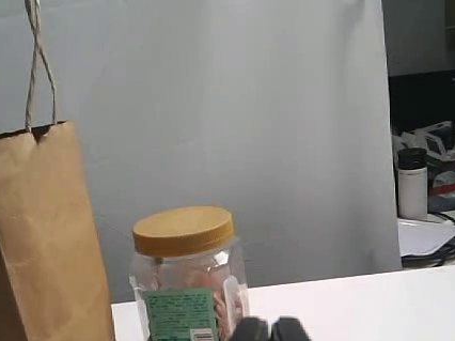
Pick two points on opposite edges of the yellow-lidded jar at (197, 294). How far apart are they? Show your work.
True size ≈ 10.3 cm
Edges: (139, 308), (246, 283)
Apparent size = sqrt((246 - 139)^2 + (308 - 283)^2) = 110 px
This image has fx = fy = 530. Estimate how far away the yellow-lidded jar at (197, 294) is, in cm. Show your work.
Distance = focal length * true size / apparent size = 530 * 10.3 / 110 = 49.6 cm
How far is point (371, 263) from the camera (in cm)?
92.1
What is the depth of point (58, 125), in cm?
39.2
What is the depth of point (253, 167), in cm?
88.4
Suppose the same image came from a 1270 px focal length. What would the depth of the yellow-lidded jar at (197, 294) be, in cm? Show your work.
Distance = focal length * true size / apparent size = 1270 * 10.3 / 110 = 118.9 cm
